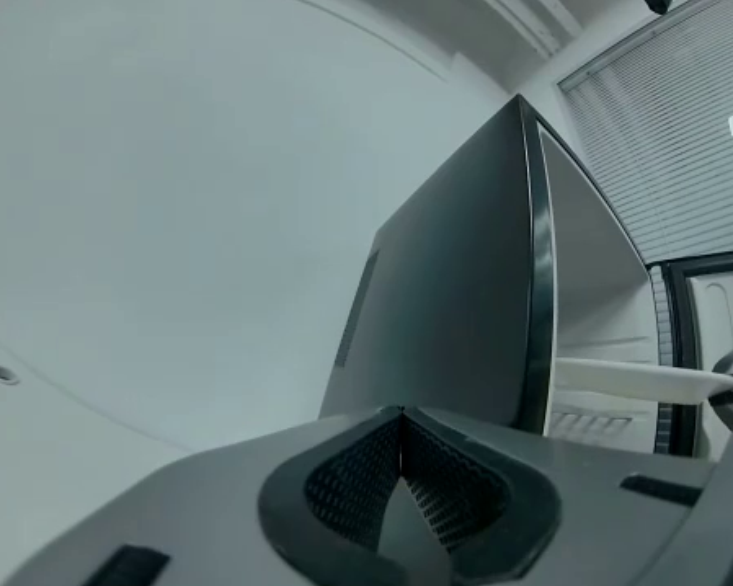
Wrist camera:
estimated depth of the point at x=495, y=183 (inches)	6.2
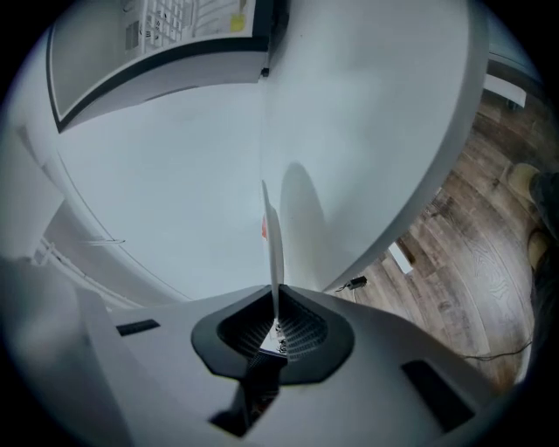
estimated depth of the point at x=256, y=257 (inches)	48.0
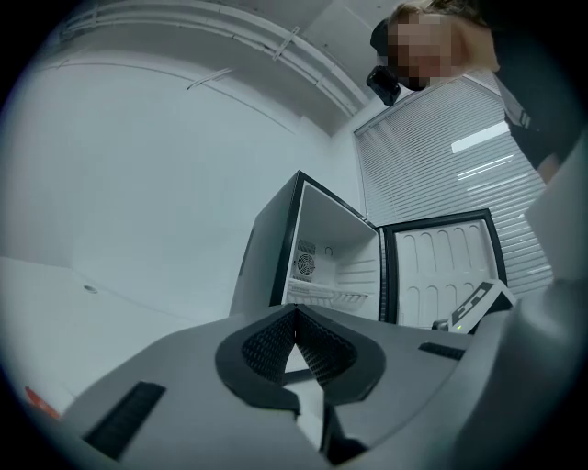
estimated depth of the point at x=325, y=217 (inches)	17.5
